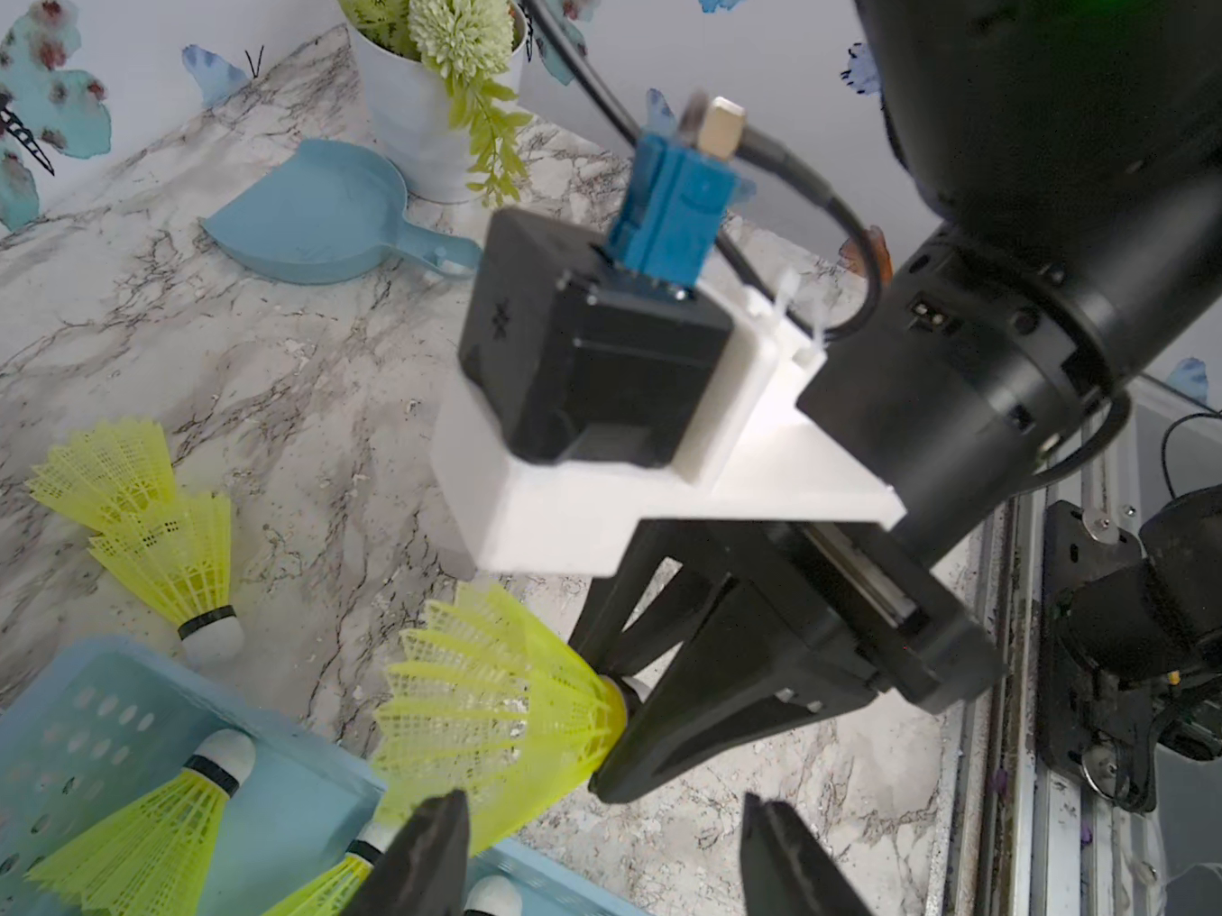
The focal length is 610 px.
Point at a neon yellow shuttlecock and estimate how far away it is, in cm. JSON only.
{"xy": [105, 474], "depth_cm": 31.1}
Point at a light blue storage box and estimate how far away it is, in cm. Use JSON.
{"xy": [112, 719], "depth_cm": 25.2}
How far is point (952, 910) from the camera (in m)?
0.330
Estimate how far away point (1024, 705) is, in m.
0.388
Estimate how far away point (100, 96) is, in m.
0.438
